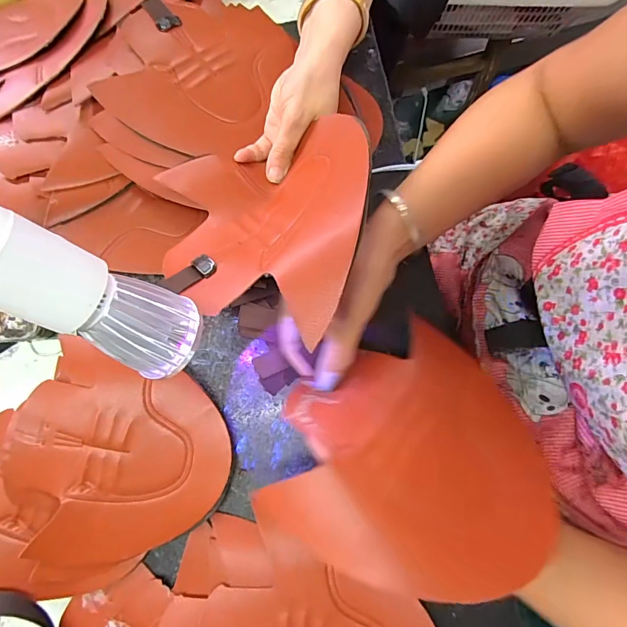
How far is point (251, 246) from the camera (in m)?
0.289
